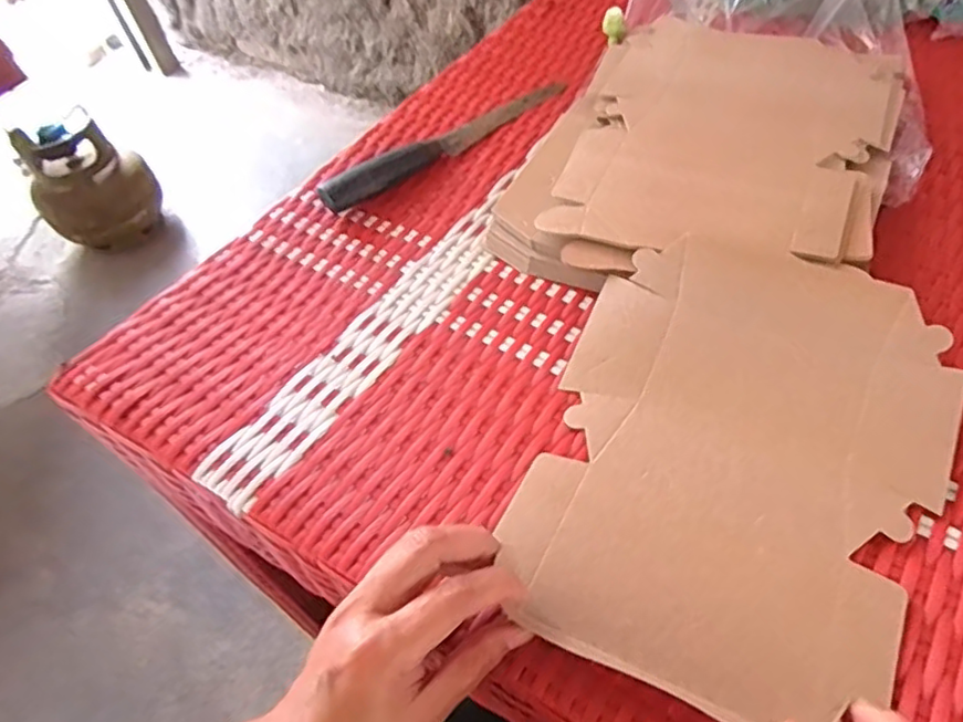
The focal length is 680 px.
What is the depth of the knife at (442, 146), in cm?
57.7
